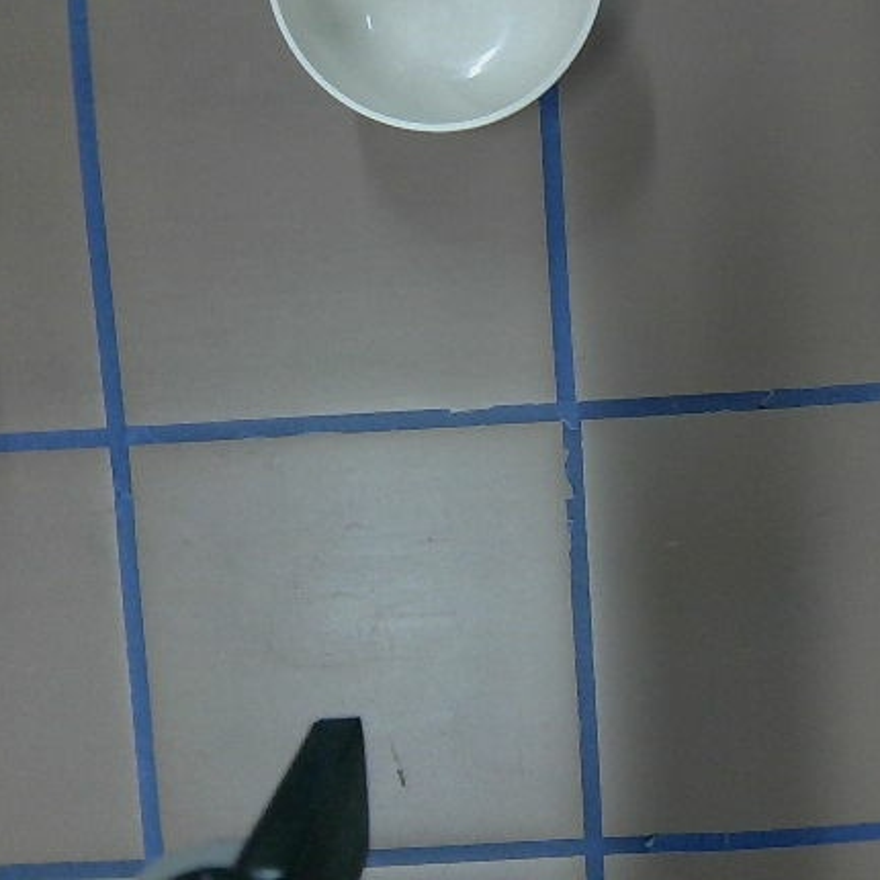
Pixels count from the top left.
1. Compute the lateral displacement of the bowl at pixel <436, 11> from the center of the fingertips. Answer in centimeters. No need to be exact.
9 cm to the left.
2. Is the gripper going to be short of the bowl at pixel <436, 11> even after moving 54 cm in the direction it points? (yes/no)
No.
